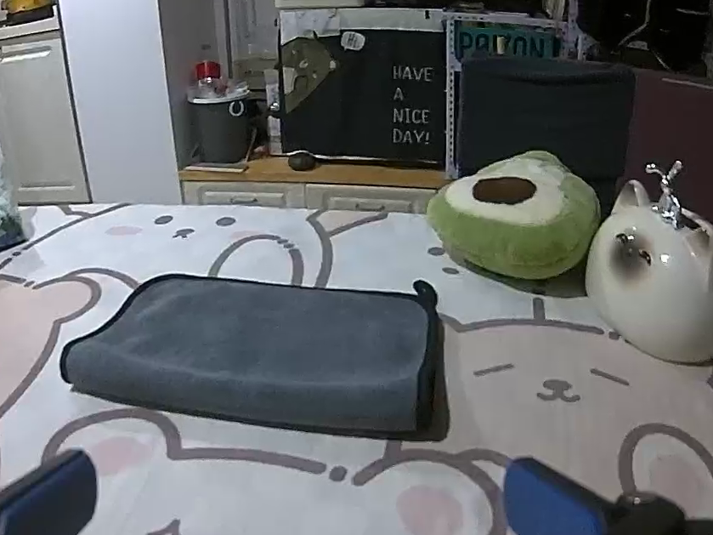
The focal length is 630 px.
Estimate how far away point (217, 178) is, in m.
2.408
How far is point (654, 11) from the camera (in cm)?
163.5
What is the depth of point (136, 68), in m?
2.214
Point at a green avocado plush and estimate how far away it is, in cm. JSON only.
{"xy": [522, 218], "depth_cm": 57.0}
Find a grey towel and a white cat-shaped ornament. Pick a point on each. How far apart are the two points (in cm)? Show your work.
Grey towel: at (257, 352), depth ≈ 52.5 cm
White cat-shaped ornament: at (664, 276), depth ≈ 47.2 cm
Offset in the image plane ≈ 34.9 cm
Depth offset = 52.5 − 47.2 = 5.3 cm
Straight-line distance = √(offset in the image plane² + depth offset²) = √(34.9² + 5.3²) = 35.3 cm
